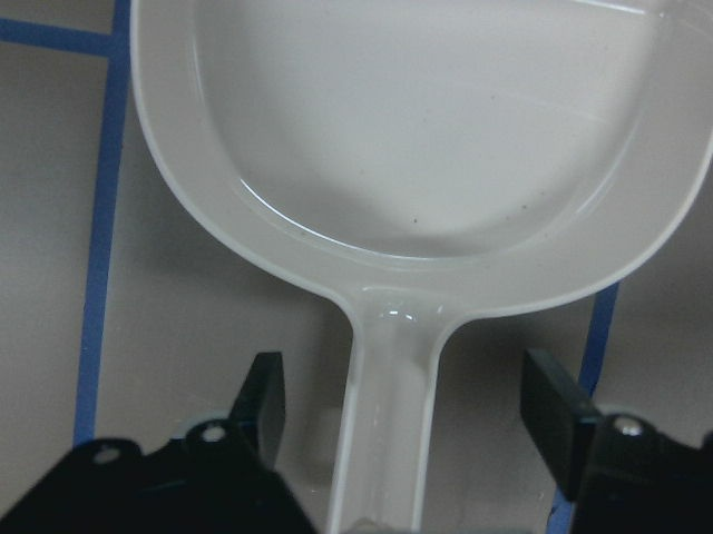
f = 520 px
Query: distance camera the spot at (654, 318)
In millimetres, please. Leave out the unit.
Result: 245
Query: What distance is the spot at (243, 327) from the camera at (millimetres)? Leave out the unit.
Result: 238
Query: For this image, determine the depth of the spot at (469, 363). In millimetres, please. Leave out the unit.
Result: 242
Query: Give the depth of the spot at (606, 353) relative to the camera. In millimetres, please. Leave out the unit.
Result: 243
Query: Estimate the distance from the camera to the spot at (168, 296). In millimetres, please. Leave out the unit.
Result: 237
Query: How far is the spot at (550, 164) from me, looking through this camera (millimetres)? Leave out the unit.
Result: 223
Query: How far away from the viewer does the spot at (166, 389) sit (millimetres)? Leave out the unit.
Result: 238
